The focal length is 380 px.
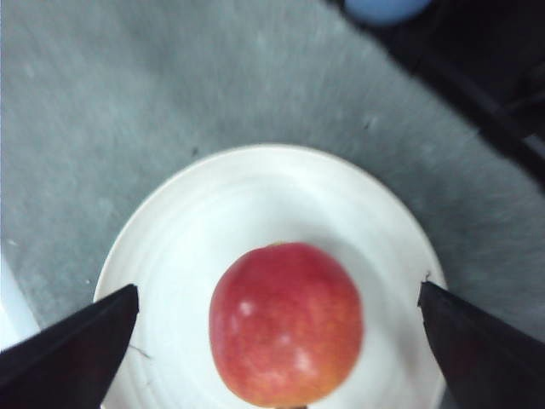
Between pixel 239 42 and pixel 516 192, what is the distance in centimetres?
20.8

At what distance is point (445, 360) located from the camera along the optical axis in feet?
0.321

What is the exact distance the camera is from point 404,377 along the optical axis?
0.669ft

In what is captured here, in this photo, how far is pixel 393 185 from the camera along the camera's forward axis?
239 mm

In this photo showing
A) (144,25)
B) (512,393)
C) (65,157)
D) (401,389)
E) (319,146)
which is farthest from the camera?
(144,25)

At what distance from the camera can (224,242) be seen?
0.806ft

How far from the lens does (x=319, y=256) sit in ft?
0.615

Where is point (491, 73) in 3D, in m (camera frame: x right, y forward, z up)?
(0.123, 0.225, 0.075)

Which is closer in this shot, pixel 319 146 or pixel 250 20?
pixel 319 146

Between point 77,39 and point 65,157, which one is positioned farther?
point 77,39

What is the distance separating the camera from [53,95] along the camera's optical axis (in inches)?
11.42

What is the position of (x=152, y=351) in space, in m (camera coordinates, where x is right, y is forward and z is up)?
(-0.076, 0.231, -0.088)

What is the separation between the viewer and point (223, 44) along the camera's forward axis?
0.282 meters

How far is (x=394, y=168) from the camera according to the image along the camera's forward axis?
0.794 feet

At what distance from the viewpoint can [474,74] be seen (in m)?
0.226

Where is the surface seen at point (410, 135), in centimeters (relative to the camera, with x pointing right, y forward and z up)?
(8.3, 24.5, 4.3)

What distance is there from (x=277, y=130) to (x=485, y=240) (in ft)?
0.474

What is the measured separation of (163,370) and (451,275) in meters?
0.176

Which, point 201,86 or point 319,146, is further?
point 201,86

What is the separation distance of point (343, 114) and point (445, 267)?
11.4 centimetres

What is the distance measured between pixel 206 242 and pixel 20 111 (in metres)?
0.180

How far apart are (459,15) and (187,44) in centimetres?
18.4

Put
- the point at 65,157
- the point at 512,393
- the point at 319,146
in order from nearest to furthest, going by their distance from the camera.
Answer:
the point at 512,393 < the point at 319,146 < the point at 65,157
